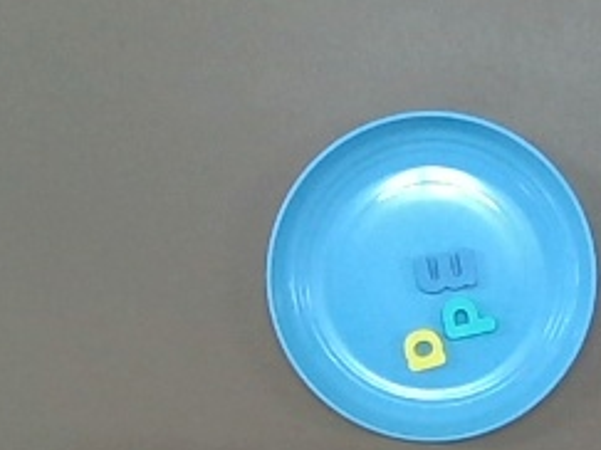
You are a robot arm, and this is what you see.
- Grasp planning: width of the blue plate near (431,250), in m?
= 0.196
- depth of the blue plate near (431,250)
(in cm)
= 59.3
